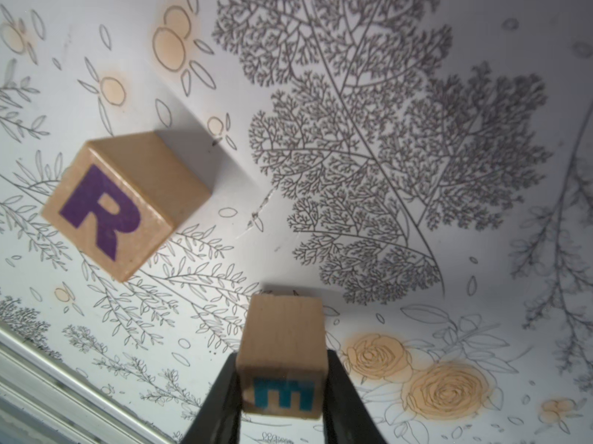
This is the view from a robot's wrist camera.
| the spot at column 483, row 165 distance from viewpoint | 0.087 metres. |
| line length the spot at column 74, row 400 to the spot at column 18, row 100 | 0.161 metres. |
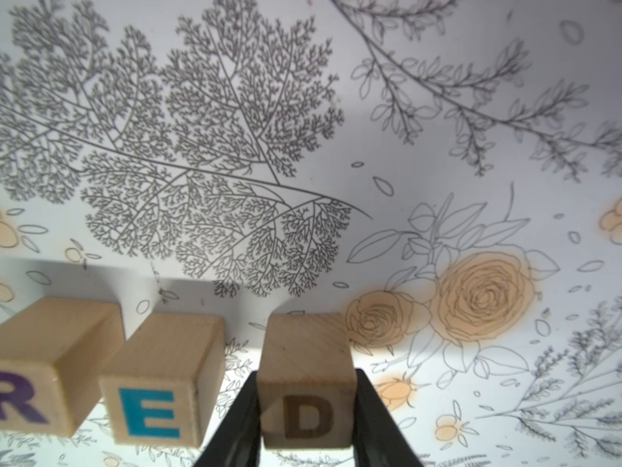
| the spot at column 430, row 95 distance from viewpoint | 0.079 metres. |
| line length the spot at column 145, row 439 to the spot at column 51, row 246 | 0.071 metres. |
